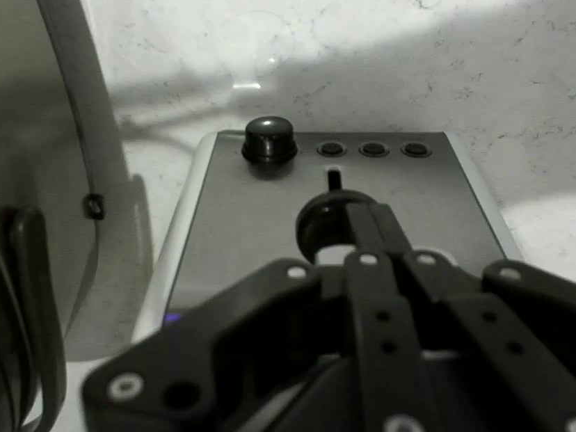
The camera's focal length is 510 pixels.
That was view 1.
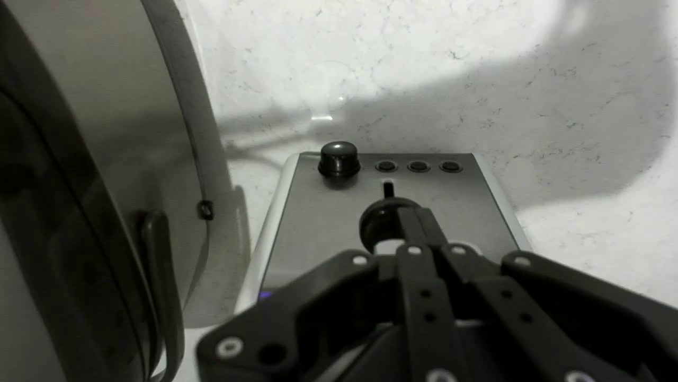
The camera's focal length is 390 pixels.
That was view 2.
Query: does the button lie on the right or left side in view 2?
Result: Right.
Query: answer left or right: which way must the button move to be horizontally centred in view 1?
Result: Left.
